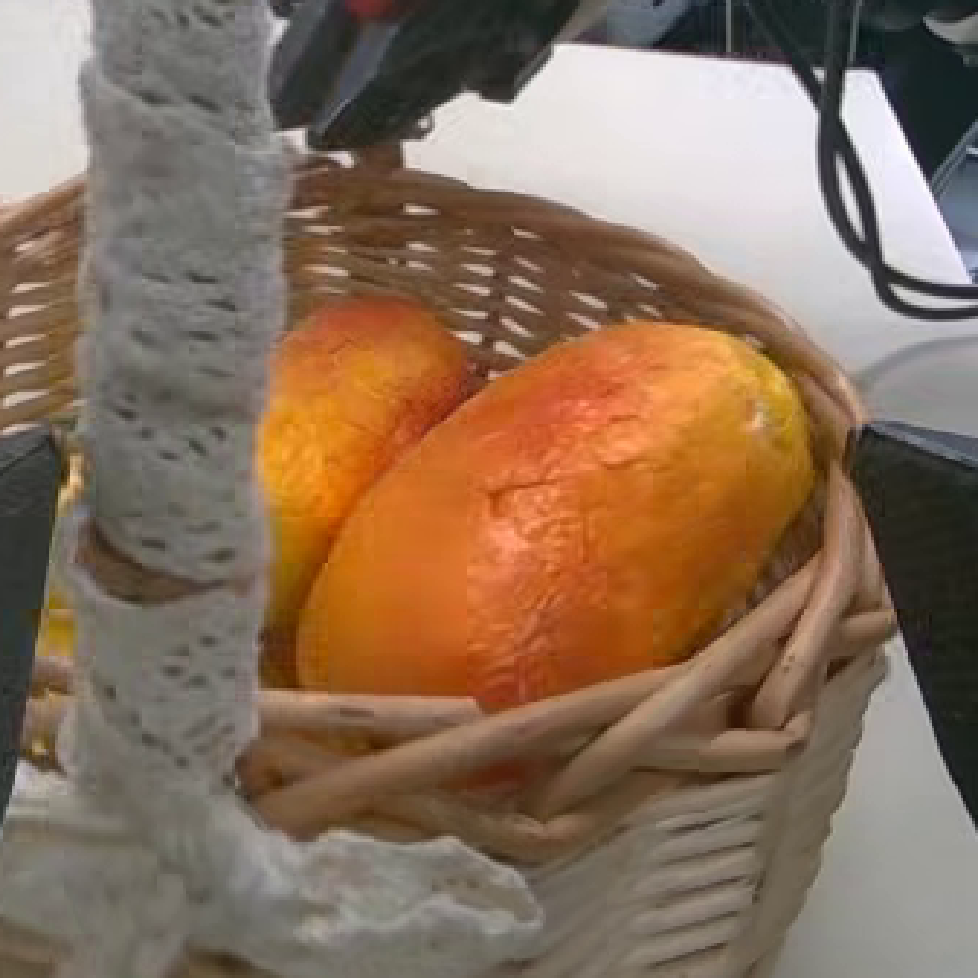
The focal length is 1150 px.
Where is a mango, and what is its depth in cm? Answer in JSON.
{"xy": [576, 529], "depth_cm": 16.5}
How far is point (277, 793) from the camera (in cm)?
11.7
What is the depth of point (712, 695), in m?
0.129
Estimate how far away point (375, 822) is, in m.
0.119
